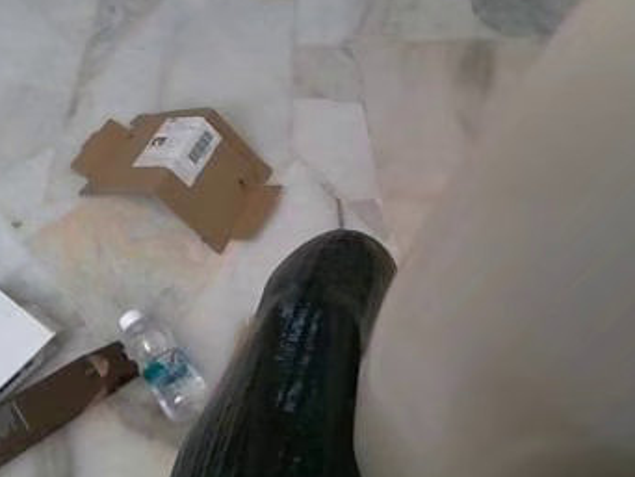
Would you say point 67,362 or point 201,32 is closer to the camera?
point 67,362

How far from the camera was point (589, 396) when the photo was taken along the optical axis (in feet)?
0.211

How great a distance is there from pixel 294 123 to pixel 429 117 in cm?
20.0

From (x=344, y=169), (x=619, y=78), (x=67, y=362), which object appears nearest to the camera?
(x=619, y=78)

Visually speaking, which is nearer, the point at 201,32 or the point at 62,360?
the point at 62,360

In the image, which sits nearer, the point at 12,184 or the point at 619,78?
the point at 619,78

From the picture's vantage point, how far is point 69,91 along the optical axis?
3.319ft

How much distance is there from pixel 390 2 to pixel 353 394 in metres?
1.226

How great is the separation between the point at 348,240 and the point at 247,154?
0.869 metres

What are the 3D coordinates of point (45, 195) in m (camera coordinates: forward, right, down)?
(0.911, -0.331, -0.052)

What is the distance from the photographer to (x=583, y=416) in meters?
0.065

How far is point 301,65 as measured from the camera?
3.622ft

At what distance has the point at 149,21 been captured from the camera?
1.113m

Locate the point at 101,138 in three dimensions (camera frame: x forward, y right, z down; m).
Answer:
(0.963, -0.279, -0.130)

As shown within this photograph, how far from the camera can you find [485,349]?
67 millimetres

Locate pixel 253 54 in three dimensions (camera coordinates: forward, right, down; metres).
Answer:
(1.102, -0.094, -0.273)

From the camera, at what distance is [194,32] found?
3.653 ft

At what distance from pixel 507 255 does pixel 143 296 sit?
81.8cm

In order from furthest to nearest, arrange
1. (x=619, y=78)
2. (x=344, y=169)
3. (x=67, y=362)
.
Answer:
(x=344, y=169)
(x=67, y=362)
(x=619, y=78)

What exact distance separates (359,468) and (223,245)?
33.07 inches

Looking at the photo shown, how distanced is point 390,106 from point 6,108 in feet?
1.723

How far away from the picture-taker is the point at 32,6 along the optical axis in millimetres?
1096

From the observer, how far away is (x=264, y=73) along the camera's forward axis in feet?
3.553
